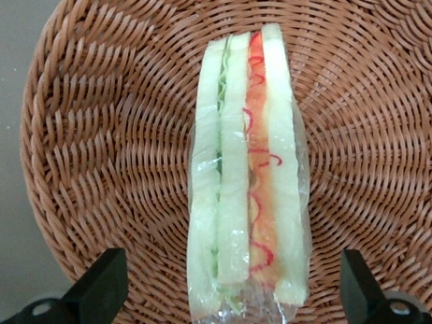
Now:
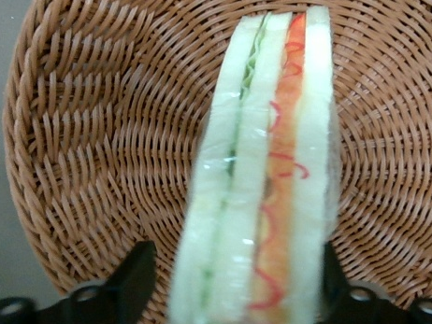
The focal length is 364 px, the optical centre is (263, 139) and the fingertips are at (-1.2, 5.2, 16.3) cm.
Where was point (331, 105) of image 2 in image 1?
[292, 104]
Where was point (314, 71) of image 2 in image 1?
[275, 78]
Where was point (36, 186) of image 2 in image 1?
[55, 209]
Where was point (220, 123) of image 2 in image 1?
[204, 132]
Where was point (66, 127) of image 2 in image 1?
[75, 156]
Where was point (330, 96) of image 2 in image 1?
[291, 96]
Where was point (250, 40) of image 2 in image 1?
[218, 60]
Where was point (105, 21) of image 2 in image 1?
[95, 61]
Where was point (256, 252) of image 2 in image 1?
[249, 228]
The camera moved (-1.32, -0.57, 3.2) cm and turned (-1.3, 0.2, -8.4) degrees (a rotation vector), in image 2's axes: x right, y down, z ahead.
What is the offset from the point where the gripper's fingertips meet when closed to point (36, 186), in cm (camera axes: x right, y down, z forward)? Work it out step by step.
Same point in image 1: (55, 209)
Lens distortion: small
Corrected for the turn = (55, 209) rotated by (1.3, -0.2, 8.4) degrees = (47, 170)
Shift in y = 170 − 186 = -16 px
Pixels from centre = 170 − 139 = 31 px
Depth = (focal length × move down − pixels from centre × move ahead) / shift = (364 × (-0.57) − 31 × 3.2) / (-16) = (-207.48 − 99.2) / (-16) = -306.68 / (-16) = 19.2 cm
Right of the camera ≈ -12.2 cm
Down from the camera ≈ 2.5 cm
From the fingertips = (right, down, depth) − fingertips = (-12.2, 2.5, 19.2) − (-1.2, 5.2, 16.3) = (-11.0, -2.7, 2.9) cm
Between the fingers? no
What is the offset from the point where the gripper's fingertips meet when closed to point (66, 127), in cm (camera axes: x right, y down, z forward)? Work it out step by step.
Same point in image 1: (75, 156)
Lens distortion: small
Corrected for the turn = (75, 156) rotated by (1.3, -0.2, 8.4) degrees = (74, 120)
Shift in x = 74 − 66 = 8 px, too small to triangulate
Depth ≈ 19.8 cm
Right of the camera = (x − centre x) × depth / focal length = (66 − 263) × 19.8 / 364 = -10.7 cm
Down from the camera = (y − centre y) × depth / focal length = (127 − 139) × 19.8 / 364 = -0.7 cm
From the fingertips = (right, down, depth) − fingertips = (-10.7, -0.7, 19.8) − (-1.2, 5.2, 16.3) = (-9.5, -5.9, 3.5) cm
Between the fingers? no
